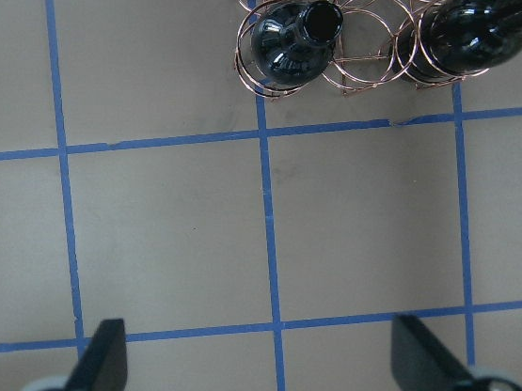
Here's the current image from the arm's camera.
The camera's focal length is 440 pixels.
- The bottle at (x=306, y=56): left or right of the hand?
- Right
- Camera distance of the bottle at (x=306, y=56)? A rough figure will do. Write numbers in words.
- Thirty-four centimetres
